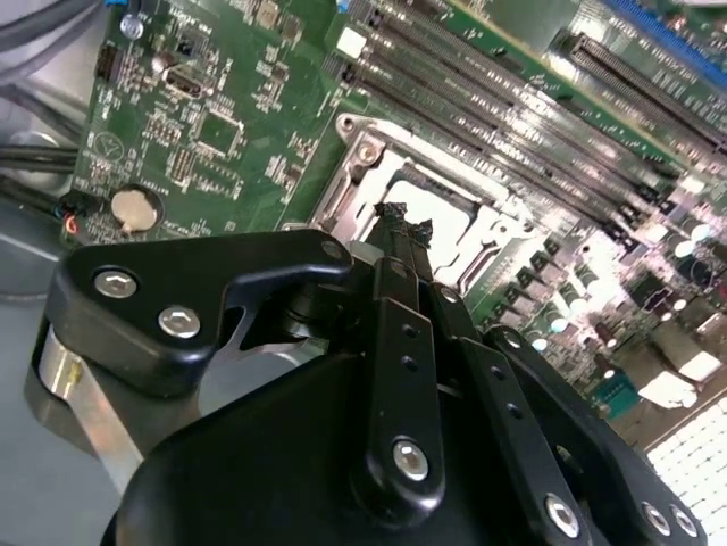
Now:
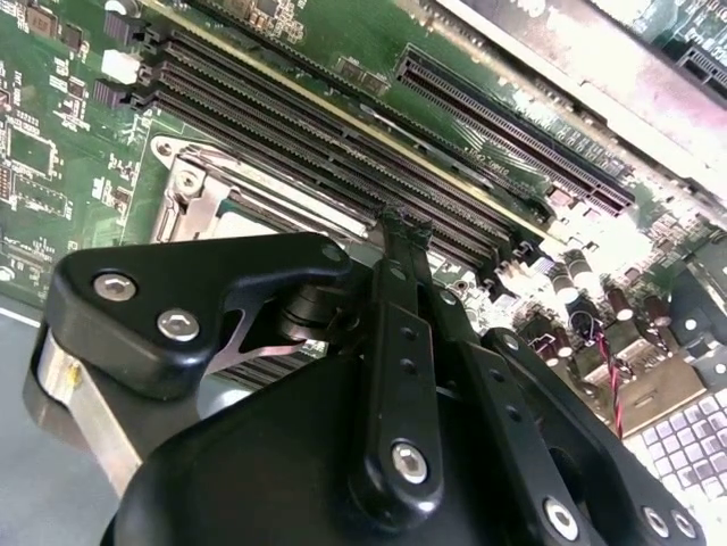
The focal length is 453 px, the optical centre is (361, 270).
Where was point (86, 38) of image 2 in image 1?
[301, 28]
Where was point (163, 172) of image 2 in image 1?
[337, 148]
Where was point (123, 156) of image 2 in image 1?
[304, 134]
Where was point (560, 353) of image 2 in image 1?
[675, 306]
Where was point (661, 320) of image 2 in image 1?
out of view
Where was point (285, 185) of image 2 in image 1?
[449, 156]
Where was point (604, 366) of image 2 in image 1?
[716, 315]
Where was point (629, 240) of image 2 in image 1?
out of view
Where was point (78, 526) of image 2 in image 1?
hidden
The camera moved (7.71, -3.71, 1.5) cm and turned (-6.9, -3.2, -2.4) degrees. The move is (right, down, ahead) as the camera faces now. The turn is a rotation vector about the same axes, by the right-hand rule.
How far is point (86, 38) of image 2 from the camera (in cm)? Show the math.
Match in image 1: (301, 28)
Lens distortion: small
With the camera's turn undone = (301, 28) rotated by (6.9, 3.2, 2.4) degrees = (335, -48)
Shift in x = 335 − 86 = 249 px
Pixels from centre = 335 − 361 = -26 px
Depth = (focal length × move right − pixels from centre × move ahead) ÷ shift = (453 × 7.71 − (-26) × 1.5) ÷ 249 = (3492.63 − (-39)) ÷ 249 = 3531.63 ÷ 249 = 14.2 cm
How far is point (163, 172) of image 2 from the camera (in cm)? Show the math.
Match in image 1: (337, 148)
Lens distortion: small
With the camera's turn undone = (337, 148) rotated by (6.9, 3.2, 2.4) degrees = (368, 87)
Shift in x = 368 − 163 = 205 px
Pixels from centre = 368 − 361 = 7 px
Depth = (focal length × move right − pixels from centre × move ahead) ÷ shift = (453 × 7.71 − 7 × 1.5) ÷ 205 = (3492.63 − 10.5) ÷ 205 = 3482.13 ÷ 205 = 17.0 cm
